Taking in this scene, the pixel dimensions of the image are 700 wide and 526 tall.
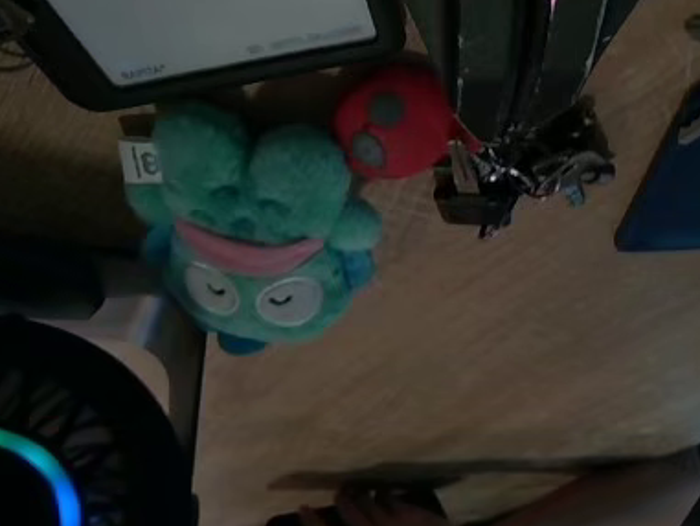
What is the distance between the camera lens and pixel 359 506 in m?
0.655

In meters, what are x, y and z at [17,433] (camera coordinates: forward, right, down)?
(0.240, -0.099, 0.051)

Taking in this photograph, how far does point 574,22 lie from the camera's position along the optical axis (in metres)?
0.076

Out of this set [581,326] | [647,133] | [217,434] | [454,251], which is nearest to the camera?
[647,133]

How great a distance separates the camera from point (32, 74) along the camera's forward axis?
0.730 feet

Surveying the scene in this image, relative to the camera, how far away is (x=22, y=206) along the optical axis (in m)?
0.285

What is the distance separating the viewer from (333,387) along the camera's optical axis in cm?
46.8

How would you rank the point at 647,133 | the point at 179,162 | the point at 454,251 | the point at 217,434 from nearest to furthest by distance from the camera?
the point at 179,162 → the point at 647,133 → the point at 454,251 → the point at 217,434

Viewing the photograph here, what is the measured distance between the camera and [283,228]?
0.762 feet

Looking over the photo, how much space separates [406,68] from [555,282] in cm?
18.7

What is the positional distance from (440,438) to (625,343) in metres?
0.194

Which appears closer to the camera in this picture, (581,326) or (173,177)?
(173,177)

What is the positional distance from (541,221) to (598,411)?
11.13 inches

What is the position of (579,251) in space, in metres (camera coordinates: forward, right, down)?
(0.341, 0.109, -0.006)

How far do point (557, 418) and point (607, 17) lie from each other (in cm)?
51.5

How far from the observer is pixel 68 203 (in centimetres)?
28.4

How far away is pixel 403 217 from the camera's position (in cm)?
30.9

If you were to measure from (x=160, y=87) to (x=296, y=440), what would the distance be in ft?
1.260

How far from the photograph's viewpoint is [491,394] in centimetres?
49.7

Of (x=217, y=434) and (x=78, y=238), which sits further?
(x=217, y=434)

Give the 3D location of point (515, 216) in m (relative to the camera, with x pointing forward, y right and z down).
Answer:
(0.312, 0.071, -0.020)

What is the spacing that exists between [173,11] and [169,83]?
0.026m
